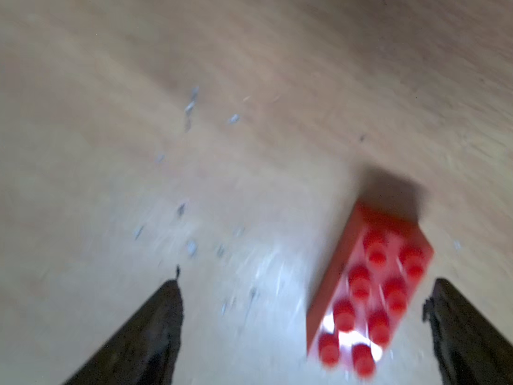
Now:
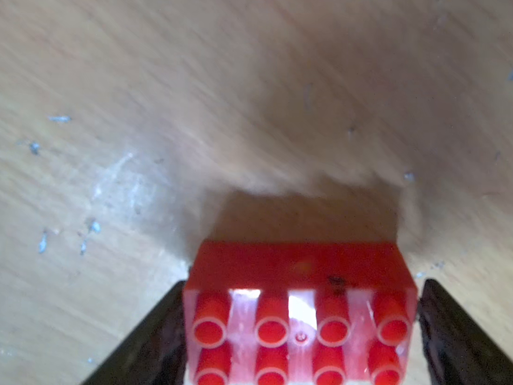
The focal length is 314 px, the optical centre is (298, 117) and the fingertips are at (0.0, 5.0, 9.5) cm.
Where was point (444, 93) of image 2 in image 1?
[475, 191]
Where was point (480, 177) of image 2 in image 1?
[506, 240]
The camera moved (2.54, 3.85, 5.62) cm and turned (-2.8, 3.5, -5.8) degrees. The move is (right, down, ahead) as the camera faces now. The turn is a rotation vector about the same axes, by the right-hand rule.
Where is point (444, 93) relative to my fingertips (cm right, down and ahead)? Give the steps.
Same point in image 1: (475, 191)
Lens distortion: small, but non-square pixels can throw off triangulation
Depth by eye ≈ 9.2 cm
Right of the camera = (x − centre x) × depth ÷ focal length = (444 − 298) × 9.2 ÷ 314 = 4.3 cm
Down from the camera = (y − centre y) × depth ÷ focal length = (93 − 117) × 9.2 ÷ 314 = -0.7 cm
Offset = (right, down, depth) − fingertips = (4.3, -0.7, 9.2) − (0.0, 5.0, 9.5) = (4.3, -5.7, -0.3) cm
If I closed now, would that point be between the fingertips? no
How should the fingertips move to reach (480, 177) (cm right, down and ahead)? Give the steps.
Same point in image 1: (506, 240)
Lens distortion: small, but non-square pixels can throw off triangulation
Depth by eye ≈ 9.9 cm
Right of the camera = (x − centre x) × depth ÷ focal length = (480 − 298) × 9.9 ÷ 314 = 5.7 cm
Down from the camera = (y − centre y) × depth ÷ focal length = (177 − 117) × 9.9 ÷ 314 = 1.9 cm
Offset = (right, down, depth) − fingertips = (5.7, 1.9, 9.9) − (0.0, 5.0, 9.5) = (5.7, -3.1, 0.4) cm
If I closed now, would that point be between the fingertips? no
